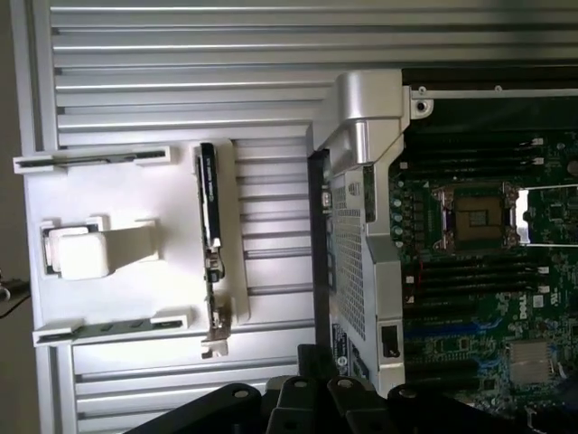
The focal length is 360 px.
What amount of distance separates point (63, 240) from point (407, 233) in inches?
12.12

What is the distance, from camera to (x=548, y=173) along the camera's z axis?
0.385 meters

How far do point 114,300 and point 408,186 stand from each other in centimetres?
32.8

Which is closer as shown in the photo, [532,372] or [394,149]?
[394,149]

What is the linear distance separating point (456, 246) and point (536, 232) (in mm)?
95

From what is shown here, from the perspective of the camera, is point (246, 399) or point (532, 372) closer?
point (246, 399)

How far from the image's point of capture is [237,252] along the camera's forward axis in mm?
375

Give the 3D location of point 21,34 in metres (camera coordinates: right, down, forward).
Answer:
(-0.273, -0.190, 0.360)

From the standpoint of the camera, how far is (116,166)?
361 millimetres

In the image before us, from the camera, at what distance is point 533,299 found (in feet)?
1.274

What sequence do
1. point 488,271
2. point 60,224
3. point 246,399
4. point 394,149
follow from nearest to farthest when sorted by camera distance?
1. point 246,399
2. point 394,149
3. point 60,224
4. point 488,271

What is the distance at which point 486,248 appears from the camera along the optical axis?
1.250 feet

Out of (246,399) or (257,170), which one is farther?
(257,170)

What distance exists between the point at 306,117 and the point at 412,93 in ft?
0.585

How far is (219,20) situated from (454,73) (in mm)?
267

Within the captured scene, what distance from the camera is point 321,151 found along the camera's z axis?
33.2 cm

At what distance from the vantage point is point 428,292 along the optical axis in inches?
14.83

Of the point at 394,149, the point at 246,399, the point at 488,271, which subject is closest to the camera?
the point at 246,399

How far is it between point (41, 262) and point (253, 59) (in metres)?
0.300

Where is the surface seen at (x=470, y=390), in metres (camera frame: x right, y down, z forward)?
(0.198, 0.184, 0.383)

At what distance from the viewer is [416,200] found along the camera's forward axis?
37.3cm

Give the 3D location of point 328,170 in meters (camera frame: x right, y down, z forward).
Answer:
(0.038, -0.048, 0.339)

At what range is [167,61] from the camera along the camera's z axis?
0.373 m
